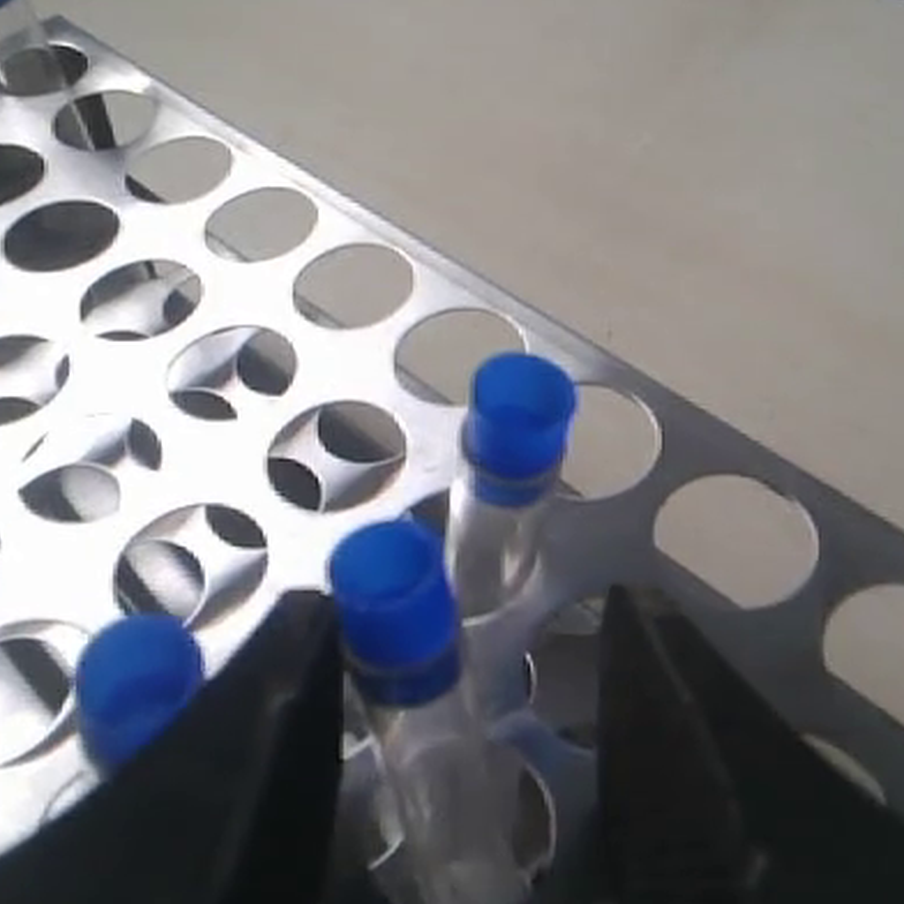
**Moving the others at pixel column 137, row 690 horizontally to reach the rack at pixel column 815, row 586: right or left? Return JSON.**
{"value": "right"}

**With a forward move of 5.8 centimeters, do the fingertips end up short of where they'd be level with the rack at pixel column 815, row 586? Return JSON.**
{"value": false}

